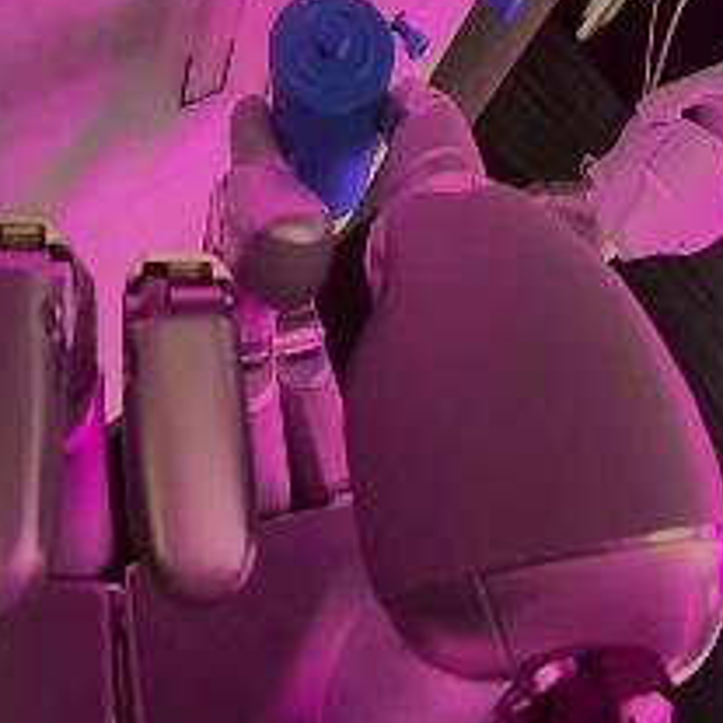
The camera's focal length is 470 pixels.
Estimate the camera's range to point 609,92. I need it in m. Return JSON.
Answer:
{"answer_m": 2.2}
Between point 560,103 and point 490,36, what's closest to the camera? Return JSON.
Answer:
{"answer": "point 490,36"}
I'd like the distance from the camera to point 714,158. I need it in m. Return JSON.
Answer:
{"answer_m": 0.3}
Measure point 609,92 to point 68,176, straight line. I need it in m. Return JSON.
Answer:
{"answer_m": 2.8}
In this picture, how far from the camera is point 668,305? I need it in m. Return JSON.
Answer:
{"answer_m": 1.7}
